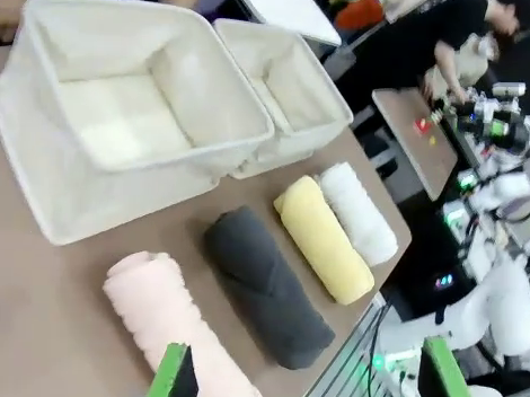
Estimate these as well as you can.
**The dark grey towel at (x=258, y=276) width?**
7.8 cm

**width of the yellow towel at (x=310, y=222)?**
7.2 cm

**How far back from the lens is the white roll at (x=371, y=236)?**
74.3 cm

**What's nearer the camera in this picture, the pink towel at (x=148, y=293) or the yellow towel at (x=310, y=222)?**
The pink towel

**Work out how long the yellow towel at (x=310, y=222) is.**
20.5 cm

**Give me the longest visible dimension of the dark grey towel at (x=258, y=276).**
20.7 cm

